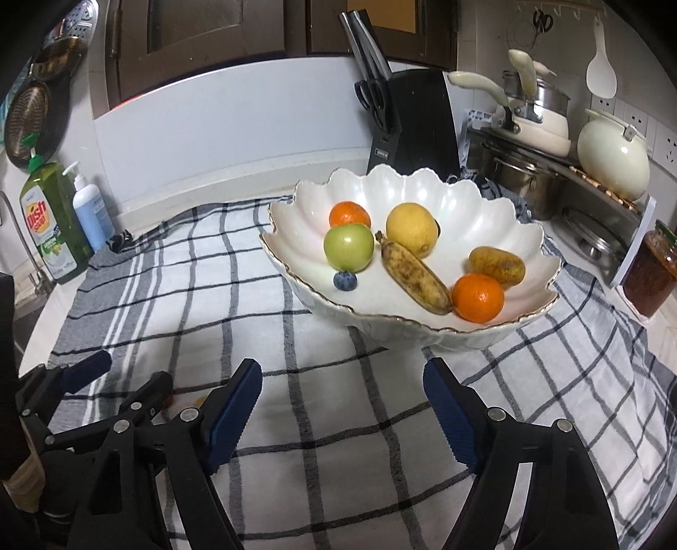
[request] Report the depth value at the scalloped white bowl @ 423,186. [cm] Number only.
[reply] 32.7
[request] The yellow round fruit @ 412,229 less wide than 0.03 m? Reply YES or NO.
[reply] NO
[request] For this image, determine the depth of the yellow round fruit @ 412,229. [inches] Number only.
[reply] 9.6
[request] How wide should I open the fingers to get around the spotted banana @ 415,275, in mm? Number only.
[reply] 29
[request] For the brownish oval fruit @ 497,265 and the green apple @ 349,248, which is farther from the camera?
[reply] green apple
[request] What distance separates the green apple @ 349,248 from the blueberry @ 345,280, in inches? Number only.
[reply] 1.2
